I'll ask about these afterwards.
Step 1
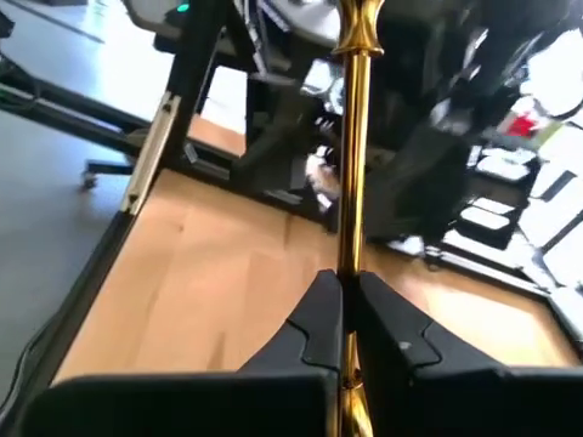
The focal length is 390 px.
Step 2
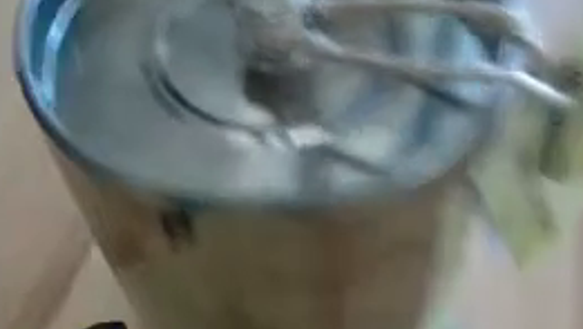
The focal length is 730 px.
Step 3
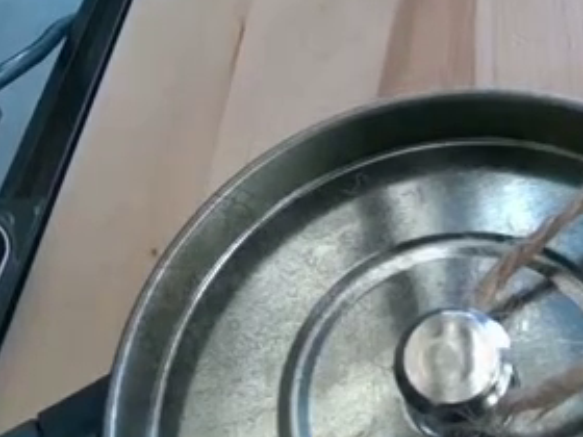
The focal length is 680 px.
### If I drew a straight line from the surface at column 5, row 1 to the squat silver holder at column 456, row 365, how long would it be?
2073 mm.

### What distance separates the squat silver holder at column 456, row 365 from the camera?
69 mm.

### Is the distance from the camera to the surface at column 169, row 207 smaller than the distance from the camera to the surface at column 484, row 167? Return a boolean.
False

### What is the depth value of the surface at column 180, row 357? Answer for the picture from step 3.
84 mm.

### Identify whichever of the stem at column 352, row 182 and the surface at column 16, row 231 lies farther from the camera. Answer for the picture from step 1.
The surface at column 16, row 231.

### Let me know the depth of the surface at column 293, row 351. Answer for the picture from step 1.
63 mm.

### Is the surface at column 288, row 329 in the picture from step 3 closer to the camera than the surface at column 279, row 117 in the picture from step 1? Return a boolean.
True

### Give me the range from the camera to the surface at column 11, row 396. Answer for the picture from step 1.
283 mm.

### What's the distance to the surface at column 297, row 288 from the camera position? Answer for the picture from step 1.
487 mm.

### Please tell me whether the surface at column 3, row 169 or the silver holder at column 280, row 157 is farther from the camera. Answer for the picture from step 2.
The surface at column 3, row 169.

